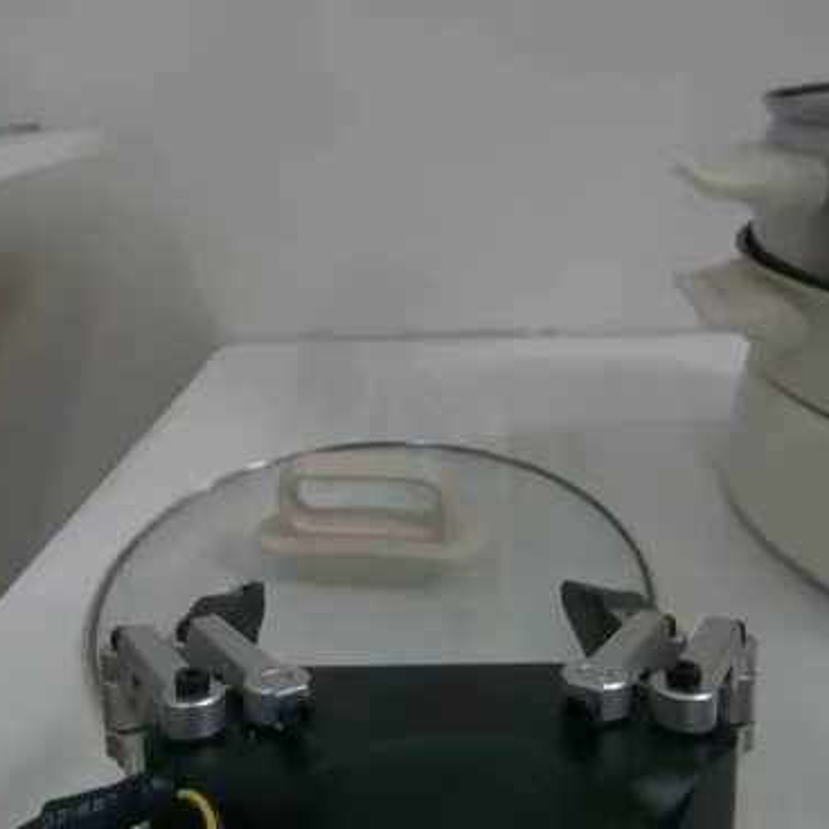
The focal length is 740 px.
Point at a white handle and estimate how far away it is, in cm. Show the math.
Position in the image: (771, 179)
Edges: (687, 160), (827, 195)
Span in the image = √((827 − 687)² + (195 − 160)²) = 144 px
Real span ≈ 6.6 cm
Depth = focal length × real span ÷ span in the image = 740 × 6.6 ÷ 144 = 33.9 cm
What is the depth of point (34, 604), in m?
0.39
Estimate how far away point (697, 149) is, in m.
0.62
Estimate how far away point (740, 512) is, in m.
0.42
